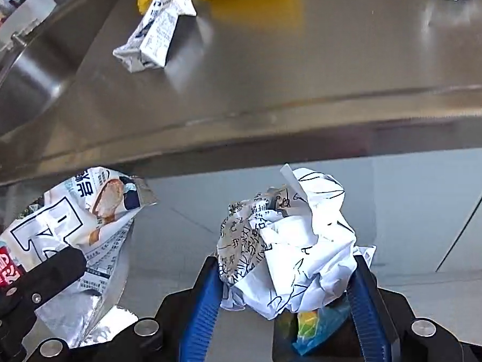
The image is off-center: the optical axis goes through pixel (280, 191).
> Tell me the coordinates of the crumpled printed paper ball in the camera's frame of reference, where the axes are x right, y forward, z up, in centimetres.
0.2, 10.2, -2.1
